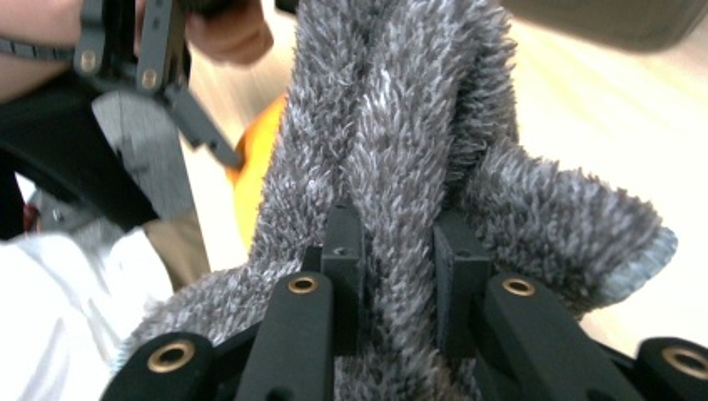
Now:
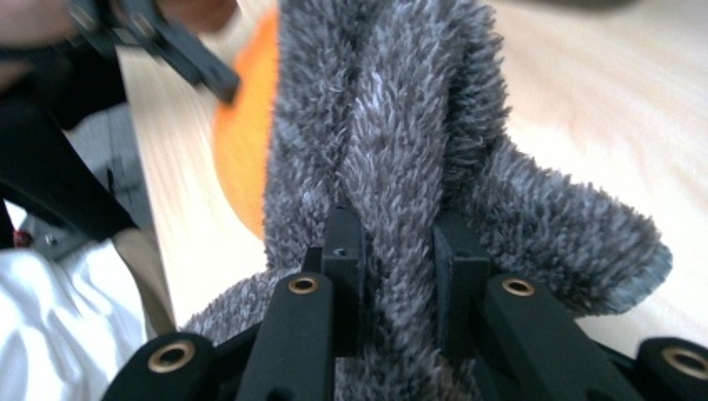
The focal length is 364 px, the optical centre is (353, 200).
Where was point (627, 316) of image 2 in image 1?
hidden
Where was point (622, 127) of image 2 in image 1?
[657, 167]
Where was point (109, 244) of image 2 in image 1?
[140, 234]
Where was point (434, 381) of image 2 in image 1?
moved
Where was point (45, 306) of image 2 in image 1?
[83, 291]
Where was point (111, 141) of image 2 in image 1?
[121, 121]
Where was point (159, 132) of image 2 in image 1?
hidden
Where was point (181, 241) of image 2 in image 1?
[225, 241]
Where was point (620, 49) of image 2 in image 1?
[659, 89]
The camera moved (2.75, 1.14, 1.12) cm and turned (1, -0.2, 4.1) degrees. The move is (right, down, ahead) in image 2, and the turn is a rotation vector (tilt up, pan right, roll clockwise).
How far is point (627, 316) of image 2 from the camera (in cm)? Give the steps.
Same point in image 1: hidden, so can't triangulate
Depth ≈ 14.7 cm
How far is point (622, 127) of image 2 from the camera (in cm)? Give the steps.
Same point in image 1: (657, 167)
Lens distortion: small
Corrected for the turn = (657, 167) rotated by (-1, 0.2, -4.1) degrees = (656, 152)
Parallax in x = 656 - 622 = 34 px
Pixels from centre = 656 - 353 = 303 px
Depth = (focal length * move right - pixels from centre * move ahead) / parallax = (364 * 2.75 - 303 * 1.12) / 34 = (1001 - 339.36) / 34 = 661.64 / 34 = 19.5 cm
